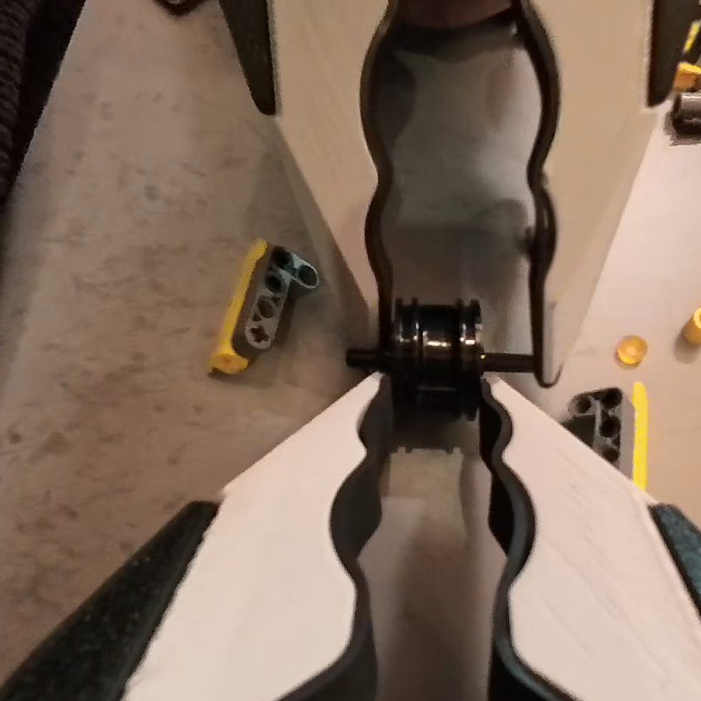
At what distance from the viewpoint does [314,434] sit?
0.366 feet

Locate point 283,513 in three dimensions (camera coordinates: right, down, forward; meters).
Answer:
(-0.009, 0.025, 0.093)

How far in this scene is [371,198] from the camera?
0.466 feet

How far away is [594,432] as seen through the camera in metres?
0.144

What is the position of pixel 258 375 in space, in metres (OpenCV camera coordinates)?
(-0.023, 0.009, 0.174)

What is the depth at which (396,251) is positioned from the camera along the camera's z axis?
18.8cm

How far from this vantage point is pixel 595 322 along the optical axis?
172 millimetres

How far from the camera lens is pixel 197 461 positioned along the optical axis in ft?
0.540

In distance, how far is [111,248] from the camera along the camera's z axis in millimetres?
195

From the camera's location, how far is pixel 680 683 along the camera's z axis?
0.191ft

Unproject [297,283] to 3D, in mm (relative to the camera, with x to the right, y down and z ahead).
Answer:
(-12, -16, 179)

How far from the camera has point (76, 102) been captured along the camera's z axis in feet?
0.719
